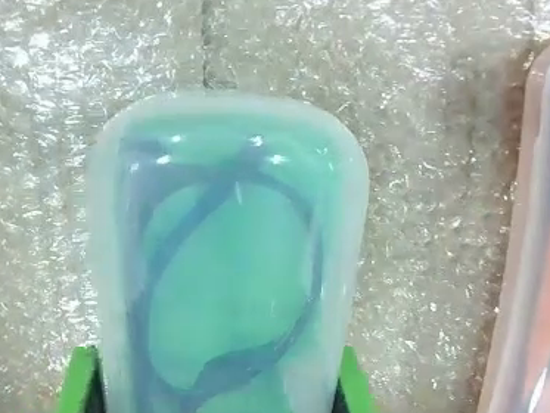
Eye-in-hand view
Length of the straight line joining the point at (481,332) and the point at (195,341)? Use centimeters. I'd say 10.6 cm.
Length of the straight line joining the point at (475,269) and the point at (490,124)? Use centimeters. I'd say 4.7 cm.
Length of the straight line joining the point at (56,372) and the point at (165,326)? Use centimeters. I'd say 9.4 cm.
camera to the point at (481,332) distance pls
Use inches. Roughly 6.7 in.
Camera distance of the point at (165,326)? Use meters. The depth is 0.113 m.
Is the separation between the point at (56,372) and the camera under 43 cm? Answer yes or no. Yes
